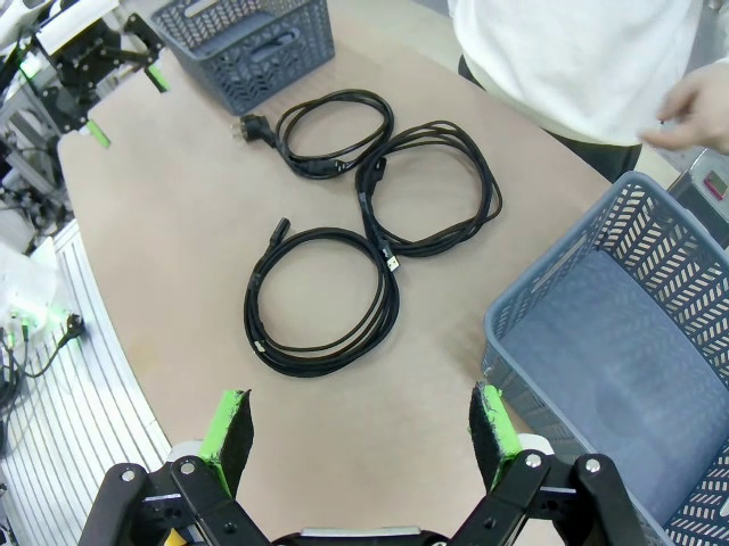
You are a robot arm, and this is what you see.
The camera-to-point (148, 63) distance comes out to 363 mm.
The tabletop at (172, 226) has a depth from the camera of 513 mm.
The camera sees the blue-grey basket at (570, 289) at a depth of 398 mm.
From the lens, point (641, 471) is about 311 mm away.
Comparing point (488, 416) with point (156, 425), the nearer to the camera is point (488, 416).
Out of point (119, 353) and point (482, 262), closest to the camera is point (482, 262).
